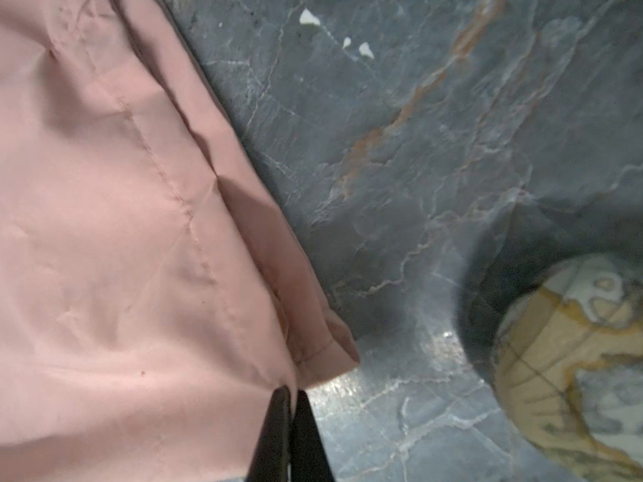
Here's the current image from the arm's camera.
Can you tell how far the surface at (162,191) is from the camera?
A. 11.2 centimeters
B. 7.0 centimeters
A
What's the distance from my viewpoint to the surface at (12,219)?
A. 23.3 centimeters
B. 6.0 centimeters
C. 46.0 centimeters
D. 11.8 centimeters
D
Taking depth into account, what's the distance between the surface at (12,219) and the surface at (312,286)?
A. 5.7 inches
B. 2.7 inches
A
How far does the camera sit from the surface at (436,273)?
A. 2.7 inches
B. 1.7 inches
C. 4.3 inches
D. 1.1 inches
C
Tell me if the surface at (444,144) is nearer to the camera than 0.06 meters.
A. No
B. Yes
A
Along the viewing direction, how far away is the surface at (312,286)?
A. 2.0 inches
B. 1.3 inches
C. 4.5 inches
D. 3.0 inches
C
